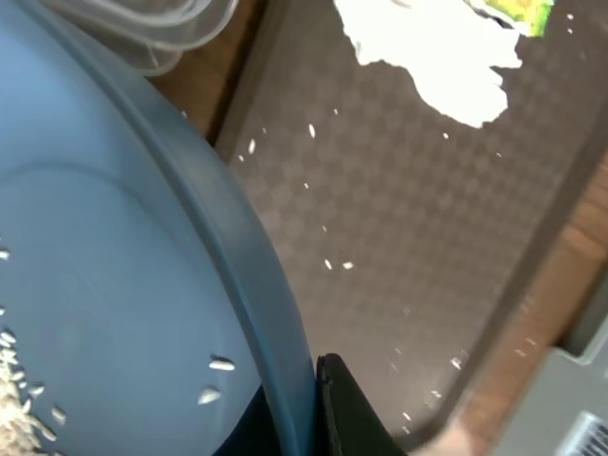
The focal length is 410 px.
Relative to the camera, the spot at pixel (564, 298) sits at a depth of 16.3 inches.
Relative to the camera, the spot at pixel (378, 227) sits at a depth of 11.5 inches.
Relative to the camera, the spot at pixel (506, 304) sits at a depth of 14.9 inches.
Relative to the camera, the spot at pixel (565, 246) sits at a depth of 15.2 inches.
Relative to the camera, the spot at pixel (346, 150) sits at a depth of 10.3 inches.
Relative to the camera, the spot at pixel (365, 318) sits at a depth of 12.6 inches.
